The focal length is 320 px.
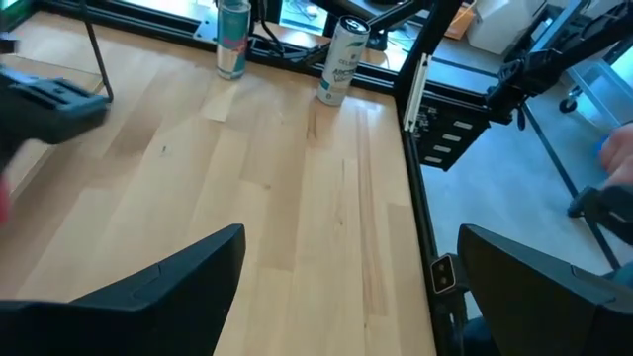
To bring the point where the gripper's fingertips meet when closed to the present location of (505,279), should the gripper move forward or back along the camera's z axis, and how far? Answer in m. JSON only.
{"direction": "back", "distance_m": 0.028}

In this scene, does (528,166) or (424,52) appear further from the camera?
(528,166)

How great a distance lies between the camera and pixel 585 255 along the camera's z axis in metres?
1.742

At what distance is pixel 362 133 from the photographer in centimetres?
61.1

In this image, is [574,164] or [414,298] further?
[574,164]

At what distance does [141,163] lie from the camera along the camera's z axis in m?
0.452

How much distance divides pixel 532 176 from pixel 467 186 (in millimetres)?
581

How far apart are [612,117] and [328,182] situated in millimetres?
2380

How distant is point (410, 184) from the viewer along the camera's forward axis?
0.564 metres

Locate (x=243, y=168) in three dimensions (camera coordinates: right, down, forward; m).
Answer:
(-0.116, -0.019, 0.491)

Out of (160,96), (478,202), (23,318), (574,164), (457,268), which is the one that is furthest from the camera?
(574,164)

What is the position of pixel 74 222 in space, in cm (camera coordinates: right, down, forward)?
(-29.4, 5.0, 38.0)

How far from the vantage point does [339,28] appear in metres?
0.525

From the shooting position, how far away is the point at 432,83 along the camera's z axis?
2.411 ft

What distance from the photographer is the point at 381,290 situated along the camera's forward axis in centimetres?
42.8

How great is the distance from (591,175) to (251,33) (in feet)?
8.619

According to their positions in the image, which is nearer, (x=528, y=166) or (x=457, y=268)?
(x=457, y=268)

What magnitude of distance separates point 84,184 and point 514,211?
1.999 metres

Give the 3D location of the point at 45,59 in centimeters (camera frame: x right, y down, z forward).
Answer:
(-45.2, -20.1, 52.4)

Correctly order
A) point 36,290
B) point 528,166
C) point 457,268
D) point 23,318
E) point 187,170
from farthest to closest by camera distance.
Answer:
point 528,166
point 187,170
point 457,268
point 36,290
point 23,318

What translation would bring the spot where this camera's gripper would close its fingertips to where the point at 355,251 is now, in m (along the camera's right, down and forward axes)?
(0.041, 0.081, 0.344)

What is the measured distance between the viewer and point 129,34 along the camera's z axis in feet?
2.026

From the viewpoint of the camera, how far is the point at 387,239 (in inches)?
18.89

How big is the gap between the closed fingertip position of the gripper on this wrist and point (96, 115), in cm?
20.0

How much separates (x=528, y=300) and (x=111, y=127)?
552mm

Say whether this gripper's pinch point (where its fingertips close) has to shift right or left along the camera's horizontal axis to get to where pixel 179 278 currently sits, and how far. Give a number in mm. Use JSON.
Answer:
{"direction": "left", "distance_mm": 40}

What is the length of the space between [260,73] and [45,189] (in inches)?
15.86
